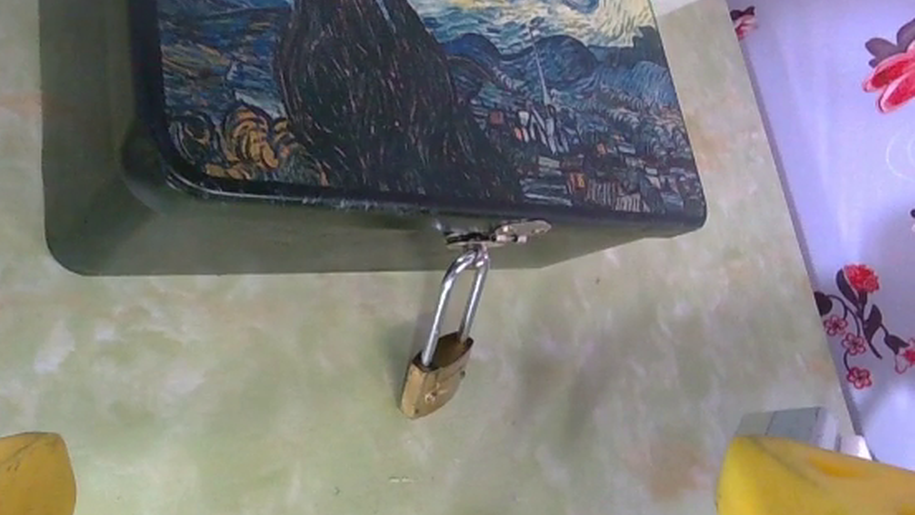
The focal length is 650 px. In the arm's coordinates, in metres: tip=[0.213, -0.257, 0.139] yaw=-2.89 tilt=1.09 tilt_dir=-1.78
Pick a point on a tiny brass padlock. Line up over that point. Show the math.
Tiny brass padlock: at (435, 373)
Where the gripper would land: (109, 461)
Gap right in the picture ≈ 0.102 m
Gap up in the picture ≈ 0.035 m
Picture right, in the arm's axes = (cos(yaw), sin(yaw)) = (cos(-2.89), sin(-2.89)) = (-0.969, -0.249)
Picture up, in the arm's axes = (-sin(yaw), cos(yaw)) = (0.249, -0.969)
Move = gap right · picture right + gap up · picture up = 0.102 · (-0.969, -0.249) + 0.035 · (0.249, -0.969) = (-0.090, -0.059) m
Goal = tip + move = (0.213, -0.257) + (-0.090, -0.059) = (0.123, -0.316) m
Distance to move = √((-0.090)² + (-0.059)²) = 0.108 m
Already lined up (within 0.02 m)? 0.108 ≥ 0.02, so no
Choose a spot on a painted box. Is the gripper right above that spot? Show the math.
Painted box: at (394, 43)
Where the gripper would land: (109, 461)
Gap right in the picture ≈ 0.028 m
Gap up in the picture ≈ 0.106 m
Picture right, in the arm's axes = (cos(yaw), sin(yaw)) = (cos(-2.89), sin(-2.89)) = (-0.969, -0.249)
Picture up, in the arm's axes = (-sin(yaw), cos(yaw)) = (0.249, -0.969)
Move = gap right · picture right + gap up · picture up = 0.028 · (-0.969, -0.249) + 0.106 · (0.249, -0.969) = (-0.001, -0.110) m
Goal = tip + move = (0.213, -0.257) + (-0.001, -0.110) = (0.212, -0.367) m
Distance to move = √((-0.001)² + (-0.110)²) = 0.110 m
Lined up (within 0.02 m)? 0.110 ≥ 0.02, so no
